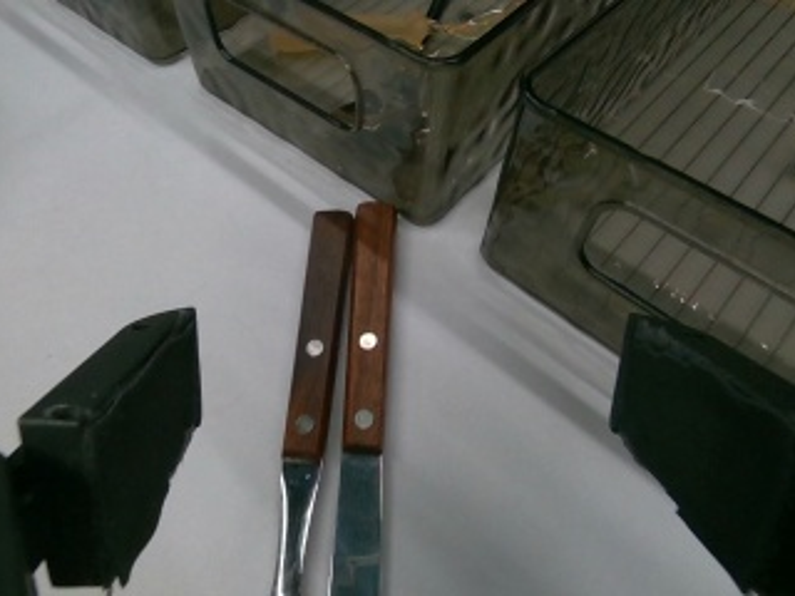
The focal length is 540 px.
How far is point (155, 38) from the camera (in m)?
0.271
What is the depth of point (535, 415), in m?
0.176
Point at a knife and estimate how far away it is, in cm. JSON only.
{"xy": [331, 222], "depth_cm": 21.0}
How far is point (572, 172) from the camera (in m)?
0.147
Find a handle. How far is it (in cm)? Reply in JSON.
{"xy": [376, 214], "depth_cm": 20.9}
